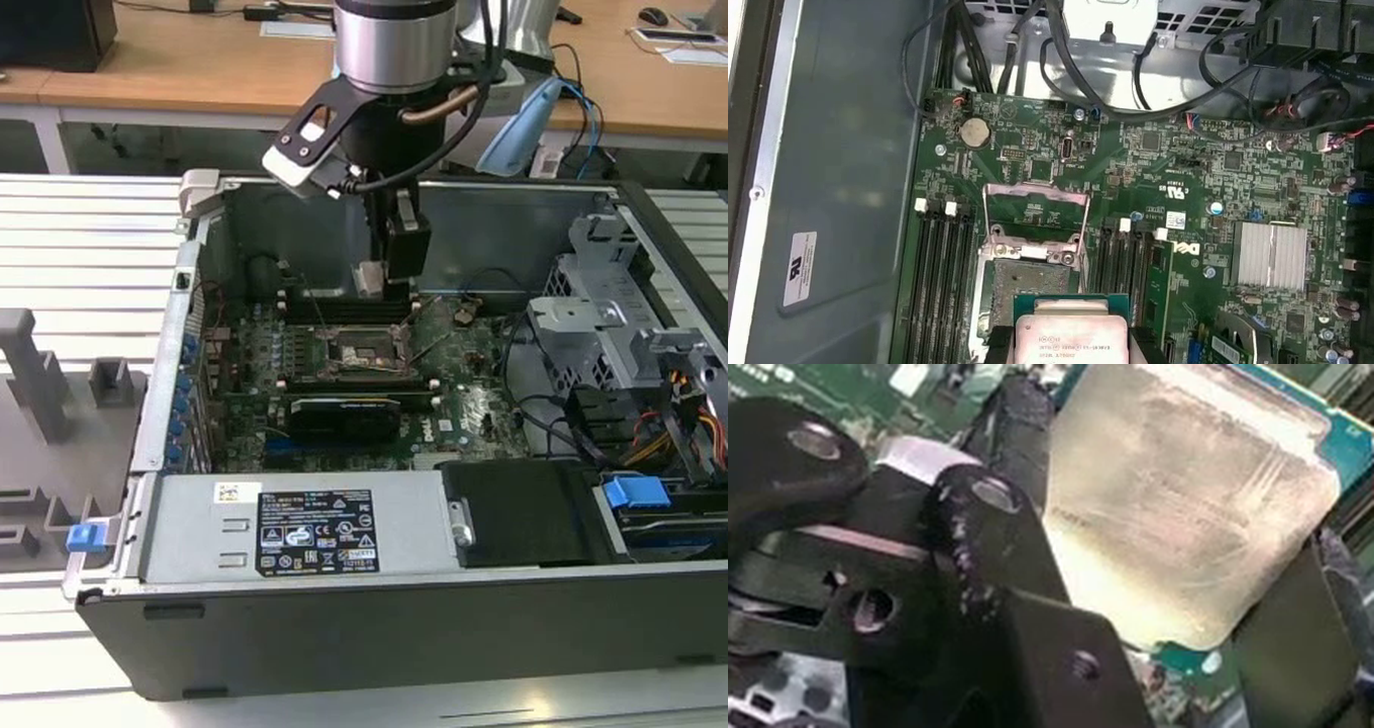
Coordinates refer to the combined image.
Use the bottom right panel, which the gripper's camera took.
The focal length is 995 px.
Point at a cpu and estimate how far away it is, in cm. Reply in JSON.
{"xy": [1183, 484], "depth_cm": 14.2}
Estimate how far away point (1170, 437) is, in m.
0.138
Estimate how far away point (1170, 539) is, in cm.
14.8
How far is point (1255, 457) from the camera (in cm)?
14.0
